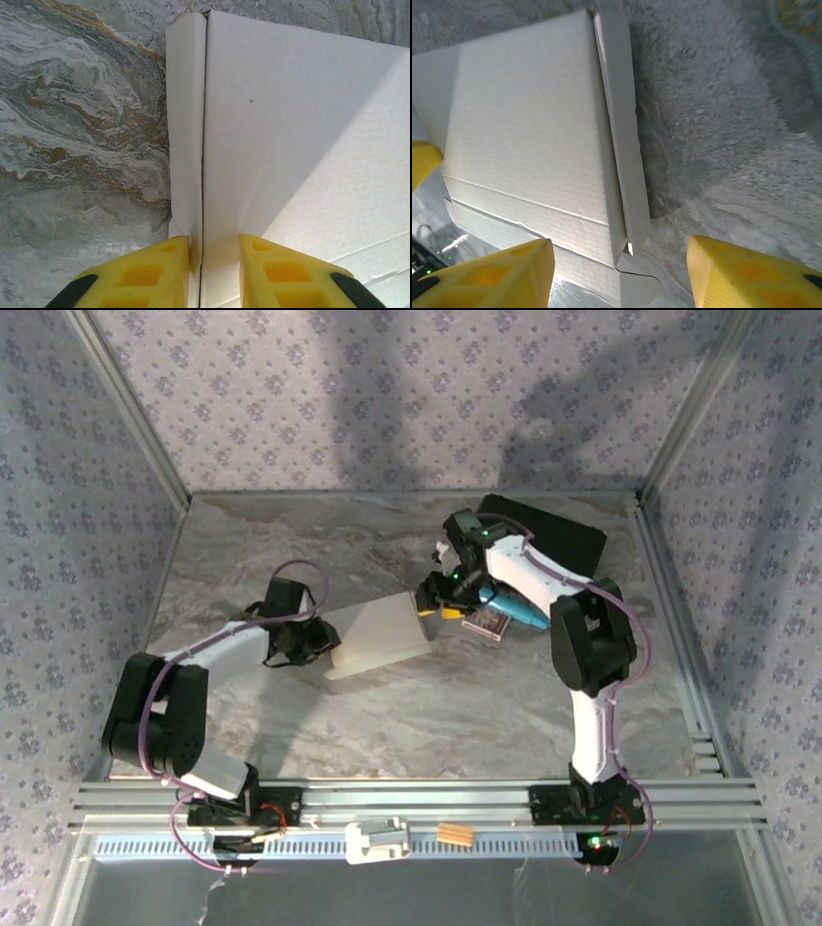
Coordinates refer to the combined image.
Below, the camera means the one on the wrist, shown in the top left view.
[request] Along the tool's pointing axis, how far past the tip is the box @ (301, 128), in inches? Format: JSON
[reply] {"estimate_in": 0.7}
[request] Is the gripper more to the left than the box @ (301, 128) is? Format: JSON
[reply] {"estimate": true}
